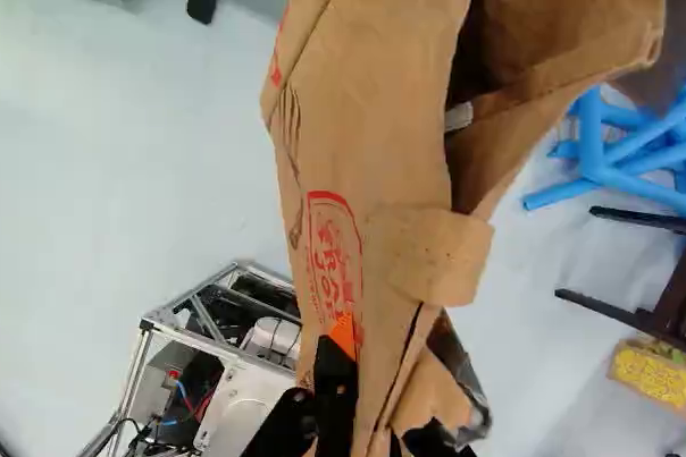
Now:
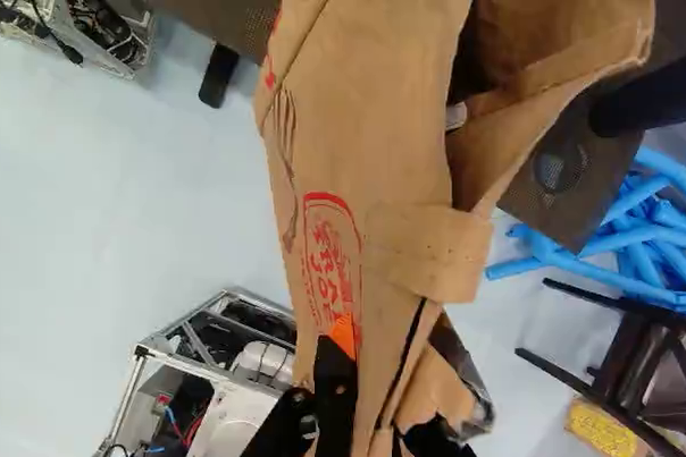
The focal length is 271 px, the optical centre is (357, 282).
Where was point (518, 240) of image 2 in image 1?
[563, 161]
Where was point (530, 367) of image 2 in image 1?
[574, 309]
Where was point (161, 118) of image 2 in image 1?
[150, 44]
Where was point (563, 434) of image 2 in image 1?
[607, 381]
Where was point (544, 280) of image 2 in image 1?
[591, 209]
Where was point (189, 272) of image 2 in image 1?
[197, 220]
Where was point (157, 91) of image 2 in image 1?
[142, 10]
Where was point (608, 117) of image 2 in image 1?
out of view
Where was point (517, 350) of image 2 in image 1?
[558, 292]
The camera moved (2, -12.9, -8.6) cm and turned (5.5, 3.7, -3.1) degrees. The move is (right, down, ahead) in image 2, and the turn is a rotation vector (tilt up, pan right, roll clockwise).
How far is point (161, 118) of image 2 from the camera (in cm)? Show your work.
Match in image 1: (150, 44)
Lens distortion: too large to triangulate
Estimated depth: about 93.5 cm
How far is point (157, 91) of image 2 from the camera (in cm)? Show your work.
Match in image 1: (142, 10)
Lens distortion: too large to triangulate
Estimated depth: about 91.5 cm
